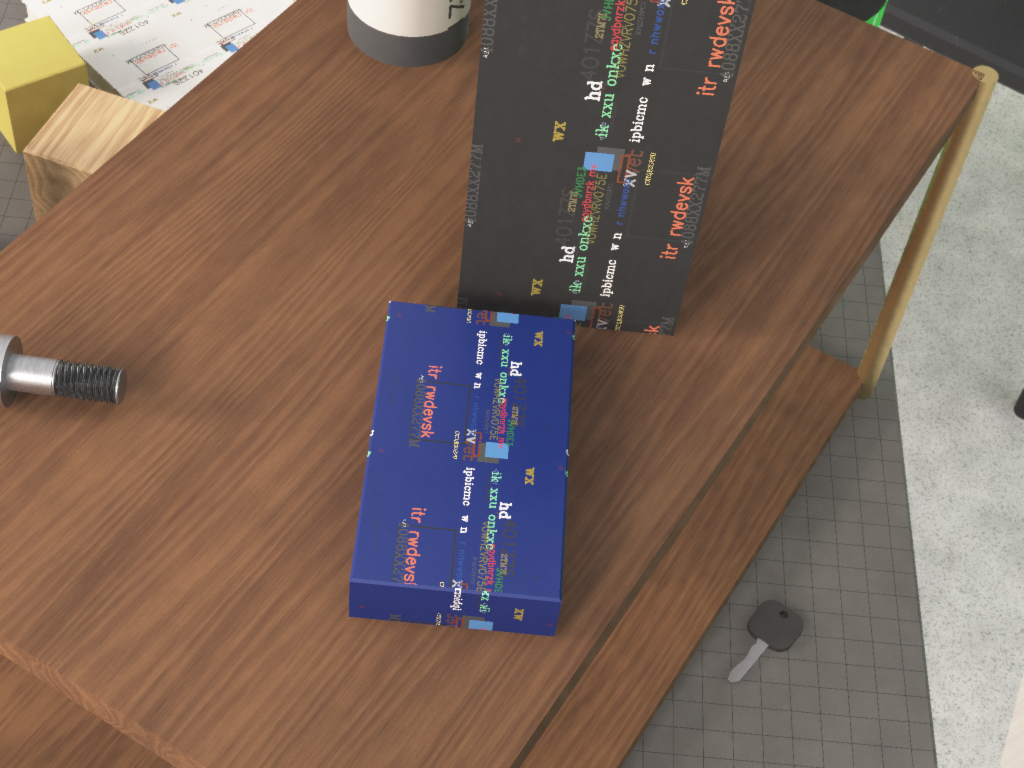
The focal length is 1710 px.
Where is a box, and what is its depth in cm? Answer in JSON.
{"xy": [466, 472], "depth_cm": 51.6}
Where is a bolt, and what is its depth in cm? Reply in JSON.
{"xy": [55, 376], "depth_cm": 53.1}
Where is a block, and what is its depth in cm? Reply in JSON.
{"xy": [35, 78], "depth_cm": 87.2}
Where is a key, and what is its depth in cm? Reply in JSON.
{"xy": [768, 634], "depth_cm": 74.9}
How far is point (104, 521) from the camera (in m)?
0.52
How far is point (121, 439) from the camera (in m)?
0.54
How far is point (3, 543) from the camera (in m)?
0.51
